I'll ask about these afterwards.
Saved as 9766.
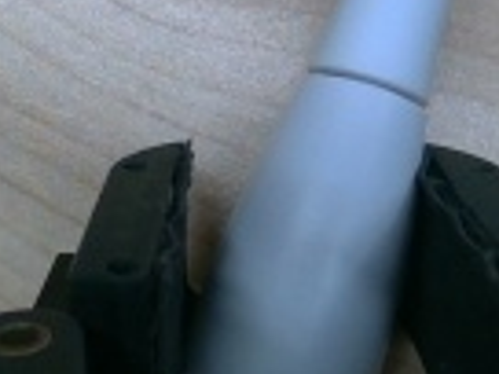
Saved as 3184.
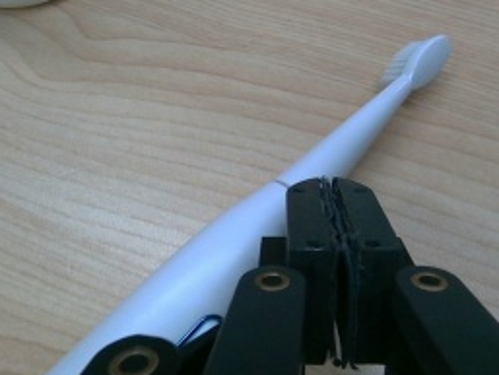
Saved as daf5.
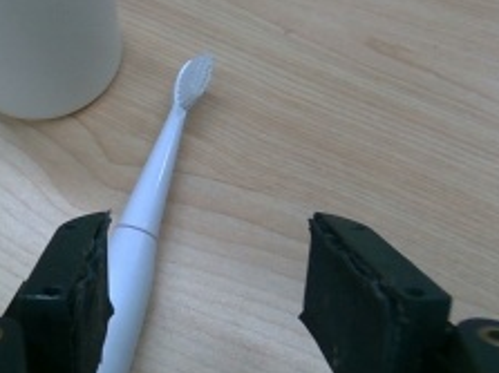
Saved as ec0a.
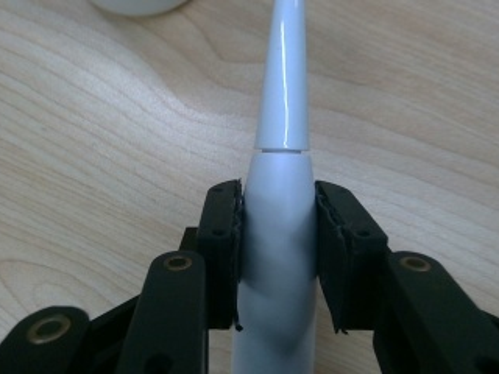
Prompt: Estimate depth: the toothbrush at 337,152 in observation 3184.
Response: The camera is 0.112 metres from the toothbrush at 337,152 in observation 3184.

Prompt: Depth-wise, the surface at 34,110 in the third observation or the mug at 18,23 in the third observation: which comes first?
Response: Pretty sure it's the mug at 18,23 in the third observation.

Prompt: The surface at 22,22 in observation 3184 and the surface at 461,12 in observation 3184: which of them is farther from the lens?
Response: the surface at 22,22 in observation 3184

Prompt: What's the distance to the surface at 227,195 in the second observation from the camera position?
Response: The surface at 227,195 in the second observation sits about 0.134 metres away.

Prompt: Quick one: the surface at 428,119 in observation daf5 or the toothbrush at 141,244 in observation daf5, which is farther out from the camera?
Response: The surface at 428,119 in observation daf5 is farther.

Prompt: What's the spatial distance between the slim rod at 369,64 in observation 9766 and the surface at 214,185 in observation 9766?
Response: Just about 0.035 metres.

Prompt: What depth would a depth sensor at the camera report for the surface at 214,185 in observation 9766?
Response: 0.114 metres from the camera.

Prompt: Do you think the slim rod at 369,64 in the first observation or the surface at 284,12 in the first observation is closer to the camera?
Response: Pretty sure it's the slim rod at 369,64 in the first observation.

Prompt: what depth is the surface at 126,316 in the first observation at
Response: Estimated at 0.069 metres.

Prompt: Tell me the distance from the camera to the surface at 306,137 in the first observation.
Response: Roughly 0.087 metres.

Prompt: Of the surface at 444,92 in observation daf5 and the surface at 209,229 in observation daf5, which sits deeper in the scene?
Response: the surface at 444,92 in observation daf5

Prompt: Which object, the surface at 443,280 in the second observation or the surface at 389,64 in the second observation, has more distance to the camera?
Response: The surface at 389,64 in the second observation is more distant.

